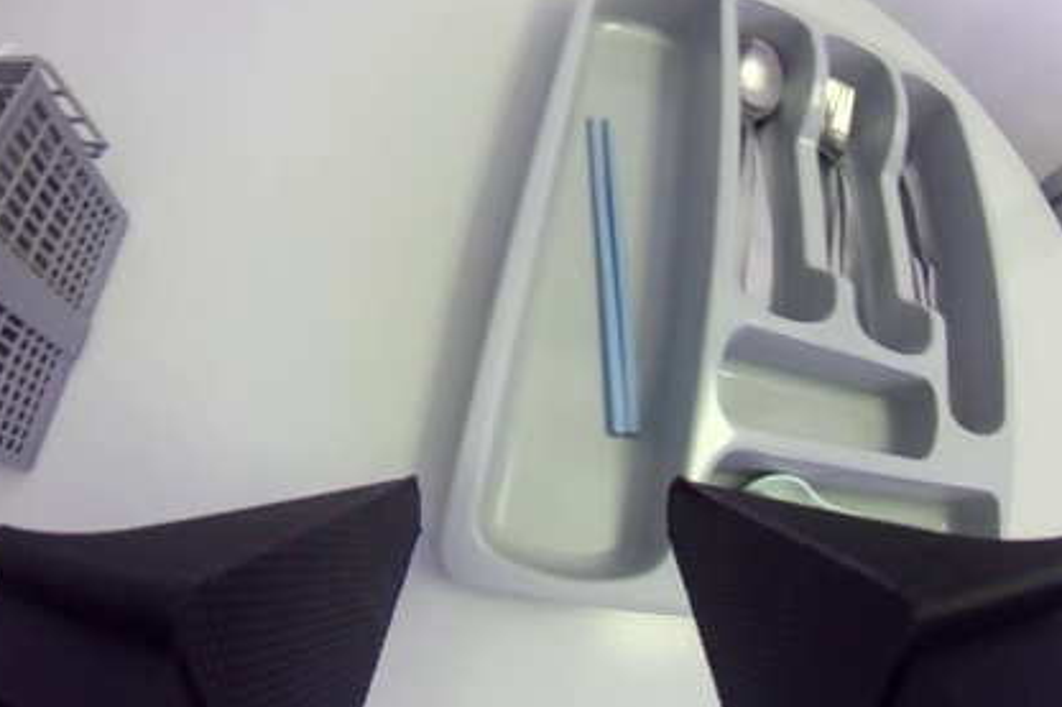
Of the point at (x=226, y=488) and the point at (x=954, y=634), the point at (x=954, y=634) is higher.
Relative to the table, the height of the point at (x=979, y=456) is 1.6 inches.
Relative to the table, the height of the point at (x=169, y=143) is 0.0 inches.
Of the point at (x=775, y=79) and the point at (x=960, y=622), the point at (x=775, y=79) is lower.
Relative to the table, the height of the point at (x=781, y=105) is 0.7 inches.
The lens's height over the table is 9.5 inches.
